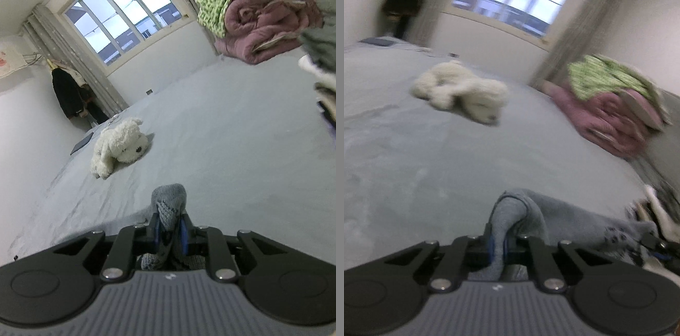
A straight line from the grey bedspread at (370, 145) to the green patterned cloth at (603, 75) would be 1.22 m long.
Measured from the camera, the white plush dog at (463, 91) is 0.45 m away.
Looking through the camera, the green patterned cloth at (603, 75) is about 1.00 m away.
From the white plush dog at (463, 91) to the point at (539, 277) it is 0.48 m.
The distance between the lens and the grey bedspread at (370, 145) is 0.25 m.
